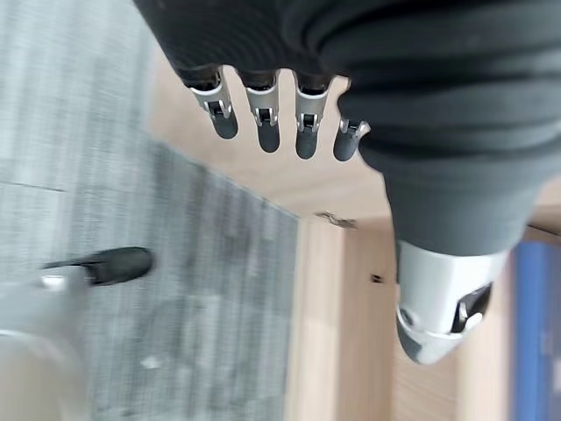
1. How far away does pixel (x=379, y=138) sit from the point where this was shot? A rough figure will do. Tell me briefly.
Close to 7 centimeters.
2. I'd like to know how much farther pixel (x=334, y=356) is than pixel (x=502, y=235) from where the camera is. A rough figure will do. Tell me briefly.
Looks like 64 centimeters.
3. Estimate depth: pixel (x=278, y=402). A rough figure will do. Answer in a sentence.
The depth is 70 centimeters.
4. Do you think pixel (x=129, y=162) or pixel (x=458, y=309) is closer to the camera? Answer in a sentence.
The nearer one is pixel (x=458, y=309).
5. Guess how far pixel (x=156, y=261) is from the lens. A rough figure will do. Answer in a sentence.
It's 57 centimeters away.
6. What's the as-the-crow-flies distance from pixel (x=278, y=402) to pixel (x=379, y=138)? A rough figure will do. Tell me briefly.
About 80 centimeters, straight-line.
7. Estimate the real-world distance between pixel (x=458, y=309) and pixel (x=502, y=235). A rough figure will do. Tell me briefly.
Estimated: 3 centimeters.
